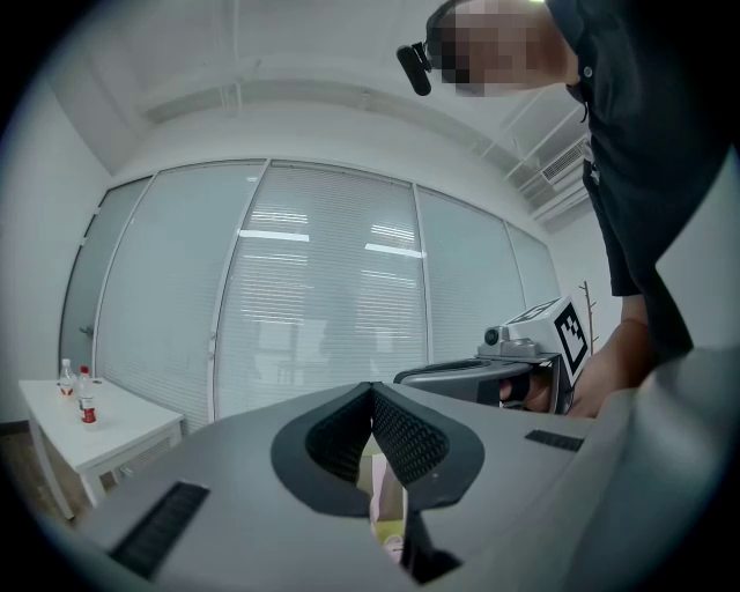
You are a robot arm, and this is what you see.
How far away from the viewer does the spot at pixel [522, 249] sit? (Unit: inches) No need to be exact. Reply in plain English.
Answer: The distance from the camera to the spot at pixel [522, 249] is 56 inches.
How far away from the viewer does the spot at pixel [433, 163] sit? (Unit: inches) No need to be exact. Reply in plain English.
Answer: The distance from the camera to the spot at pixel [433, 163] is 53 inches.
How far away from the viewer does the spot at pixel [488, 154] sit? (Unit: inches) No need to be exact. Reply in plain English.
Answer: The distance from the camera to the spot at pixel [488, 154] is 65 inches.
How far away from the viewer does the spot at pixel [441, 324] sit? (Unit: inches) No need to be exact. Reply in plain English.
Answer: The distance from the camera to the spot at pixel [441, 324] is 38 inches.
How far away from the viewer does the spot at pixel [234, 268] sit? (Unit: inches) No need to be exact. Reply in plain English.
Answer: The distance from the camera to the spot at pixel [234, 268] is 30 inches.
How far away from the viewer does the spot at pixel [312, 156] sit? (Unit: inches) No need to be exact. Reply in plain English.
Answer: The distance from the camera to the spot at pixel [312, 156] is 40 inches.
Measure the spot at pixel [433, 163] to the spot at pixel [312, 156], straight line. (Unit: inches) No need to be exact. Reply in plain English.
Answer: The distance from the spot at pixel [433, 163] to the spot at pixel [312, 156] is 43 inches.
